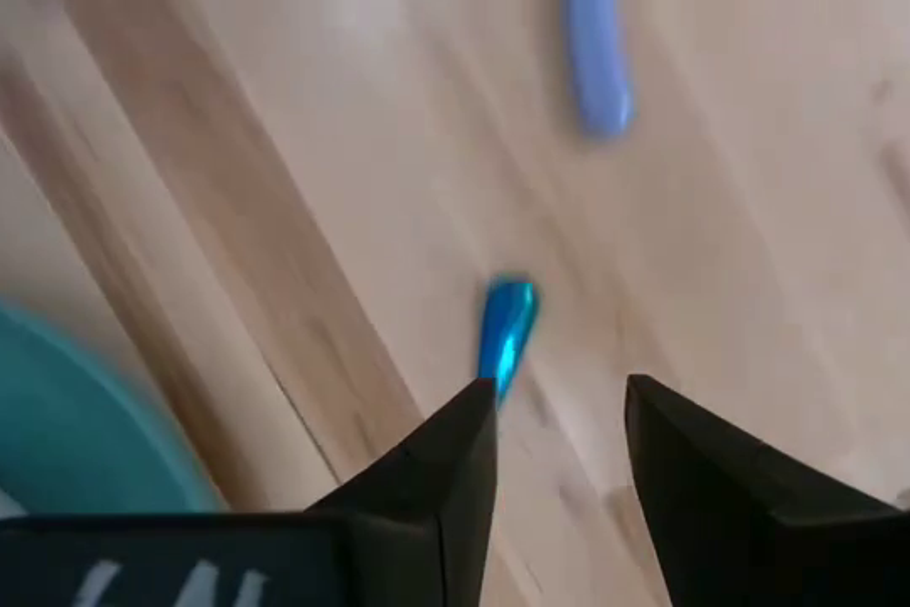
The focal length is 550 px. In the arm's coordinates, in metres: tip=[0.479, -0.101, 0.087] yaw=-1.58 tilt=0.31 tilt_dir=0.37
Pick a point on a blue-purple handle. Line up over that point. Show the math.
Blue-purple handle: at (597, 56)
Going straight down, the gripper lands at: (574, 341)
Gap right in the image ≈ 0.006 m
Gap up in the image ≈ 0.093 m
Image right, in the arm's axes = (cos(yaw), sin(yaw)) = (cos(-1.58), sin(-1.58)) = (-0.009, -1.000)
Image up, in the arm's axes = (-sin(yaw), cos(yaw)) = (1.000, -0.009)
Move = gap right × image right + gap up × image up = 0.006 × (-0.009, -1.000) + 0.093 × (1.000, -0.009) = (0.093, -0.007) m
Goal = tip + move = (0.479, -0.101) + (0.093, -0.007) = (0.572, -0.108) m
Length of the move = √(0.093² + (-0.007)²) = 0.093 m
Lined up before moving (within 0.02 m)? 0.093 ≥ 0.02, so no
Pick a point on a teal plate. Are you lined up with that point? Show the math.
Teal plate: at (76, 445)
Going straight down, the gripper lands at: (574, 341)
Gap right in the image ≈ -0.183 m
Gap up in the image ≈ -0.042 m
Image right, in the arm's axes = (cos(yaw), sin(yaw)) = (cos(-1.58), sin(-1.58)) = (-0.009, -1.000)
Image up, in the arm's axes = (-sin(yaw), cos(yaw)) = (1.000, -0.009)
Move = gap right × image right + gap up × image up = -0.183 × (-0.009, -1.000) + (-0.042) × (1.000, -0.009) = (-0.040, 0.183) m
Goal = tip + move = (0.479, -0.101) + (-0.040, 0.183) = (0.439, 0.082) m
Length of the move = √((-0.040)² + 0.183²) = 0.187 m
Lined up (within 0.02 m)? 0.187 ≥ 0.02, so no
